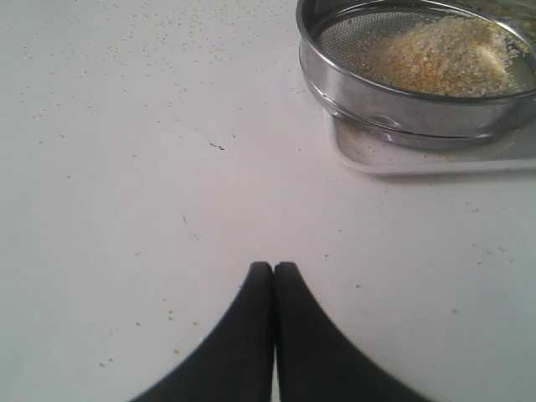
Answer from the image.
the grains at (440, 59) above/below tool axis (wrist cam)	0.05 meters up
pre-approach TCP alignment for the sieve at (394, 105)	0.08 meters right and 0.02 meters up
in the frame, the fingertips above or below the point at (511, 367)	above
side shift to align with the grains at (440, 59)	0.13 meters right
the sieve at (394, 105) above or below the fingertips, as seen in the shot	above
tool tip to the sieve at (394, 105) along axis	0.17 meters
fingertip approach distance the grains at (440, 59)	0.23 meters
